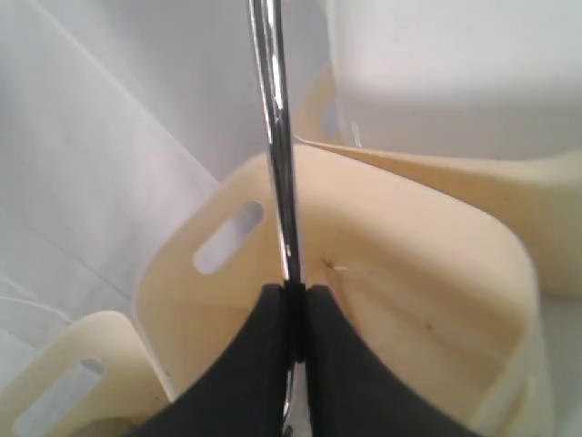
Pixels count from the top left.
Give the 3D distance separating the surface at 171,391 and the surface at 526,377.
That's roughly 0.181 meters.
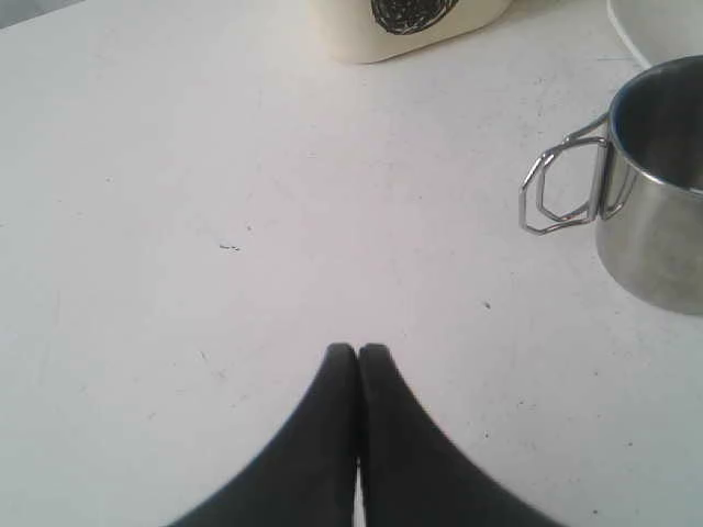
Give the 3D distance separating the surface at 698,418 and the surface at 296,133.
That's roughly 0.279 meters.
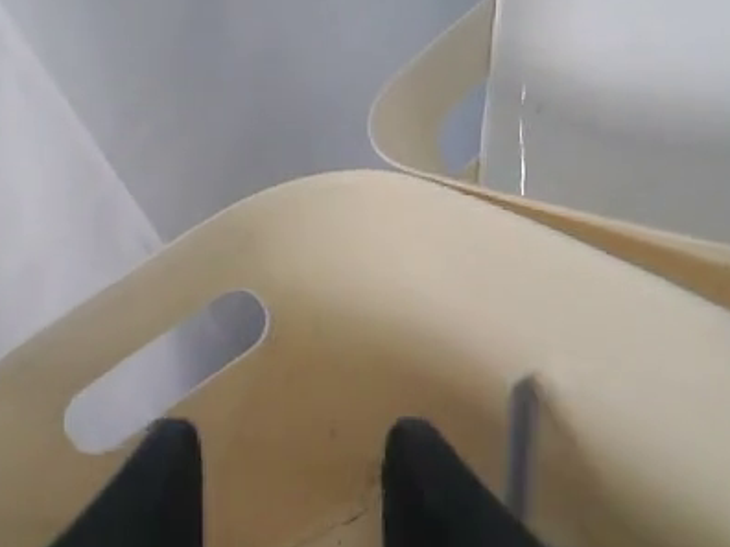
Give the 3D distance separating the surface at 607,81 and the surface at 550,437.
That's roughly 0.132 meters.
